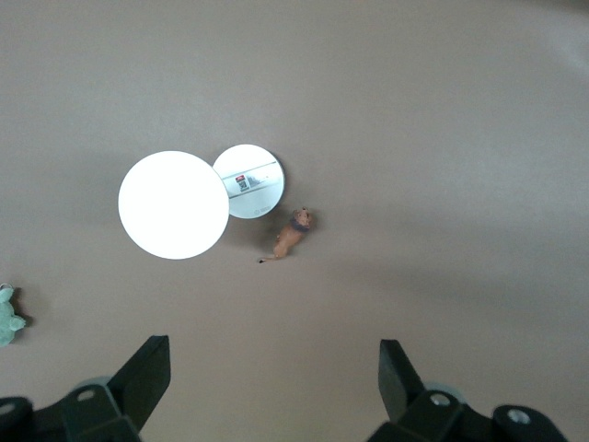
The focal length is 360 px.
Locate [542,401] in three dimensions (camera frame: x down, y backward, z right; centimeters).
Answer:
(32.6, -65.1, 45.1)

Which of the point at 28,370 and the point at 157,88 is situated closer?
the point at 157,88

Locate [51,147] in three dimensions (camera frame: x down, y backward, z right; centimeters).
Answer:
(-13.1, -60.0, -41.8)

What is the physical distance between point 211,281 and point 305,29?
0.45 meters

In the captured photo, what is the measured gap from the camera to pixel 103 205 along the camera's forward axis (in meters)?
0.61

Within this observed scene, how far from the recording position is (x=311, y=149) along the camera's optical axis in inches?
23.29

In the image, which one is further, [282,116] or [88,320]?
[88,320]

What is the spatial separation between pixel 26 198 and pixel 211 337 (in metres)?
0.40

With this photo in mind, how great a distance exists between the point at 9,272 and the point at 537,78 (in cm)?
95.9

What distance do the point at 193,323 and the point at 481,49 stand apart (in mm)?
668

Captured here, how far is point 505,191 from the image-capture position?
594 mm

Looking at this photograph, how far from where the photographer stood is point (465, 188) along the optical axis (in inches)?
23.43

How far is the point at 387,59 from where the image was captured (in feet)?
1.85

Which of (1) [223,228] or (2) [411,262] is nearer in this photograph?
(1) [223,228]

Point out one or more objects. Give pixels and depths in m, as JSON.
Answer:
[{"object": "lion statue", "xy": [292, 233], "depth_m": 0.551}]

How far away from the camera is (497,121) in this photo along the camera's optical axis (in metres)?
0.58

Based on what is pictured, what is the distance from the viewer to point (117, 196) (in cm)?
61.1

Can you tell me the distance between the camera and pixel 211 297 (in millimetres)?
636
